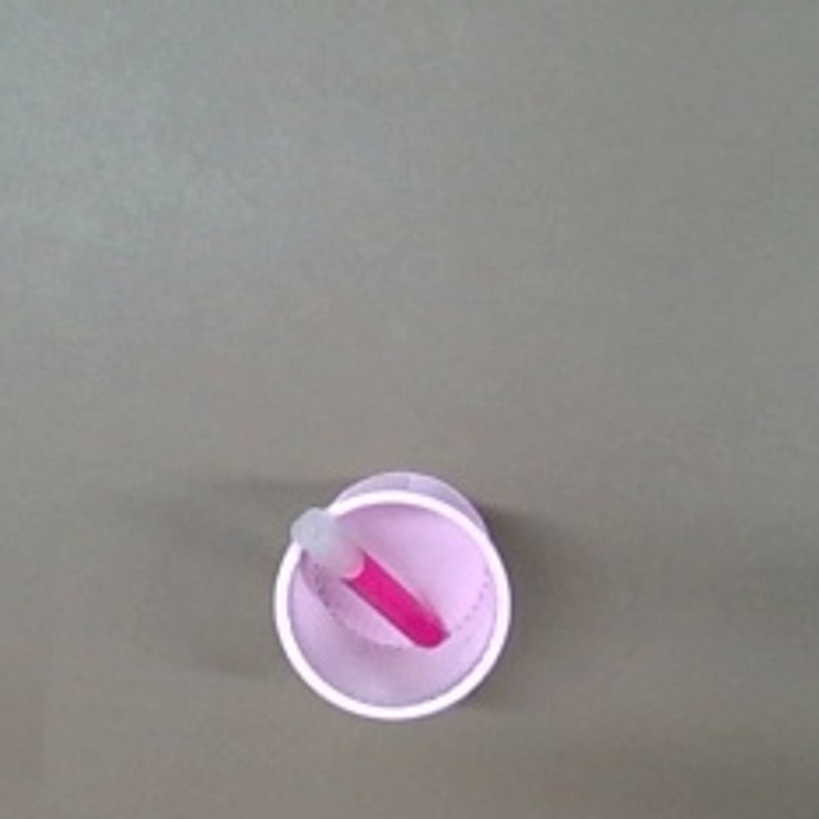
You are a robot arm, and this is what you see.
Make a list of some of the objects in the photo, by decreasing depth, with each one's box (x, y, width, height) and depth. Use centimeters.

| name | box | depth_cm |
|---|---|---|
| pink cup | [273, 472, 238, 249] | 59.2 |
| pink marker | [290, 508, 158, 140] | 50.7 |

